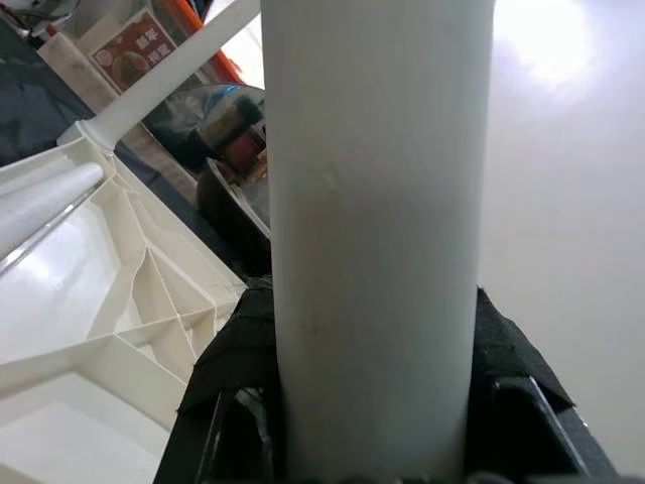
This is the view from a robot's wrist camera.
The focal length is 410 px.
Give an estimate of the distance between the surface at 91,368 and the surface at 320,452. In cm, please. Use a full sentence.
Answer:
In the real scene, the surface at 91,368 and the surface at 320,452 are separated by 25.2 centimeters, point to point.
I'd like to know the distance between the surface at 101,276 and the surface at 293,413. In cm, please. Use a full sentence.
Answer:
Measured in 3D, the distance from the surface at 101,276 to the surface at 293,413 is 33.8 centimeters.
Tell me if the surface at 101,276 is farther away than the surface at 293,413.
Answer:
Yes
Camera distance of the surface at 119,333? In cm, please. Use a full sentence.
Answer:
From where the picture was taken, the surface at 119,333 is about 28.2 centimeters away.
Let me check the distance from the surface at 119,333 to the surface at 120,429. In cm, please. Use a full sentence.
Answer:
The direct distance between the surface at 119,333 and the surface at 120,429 works out to 6.1 centimeters.
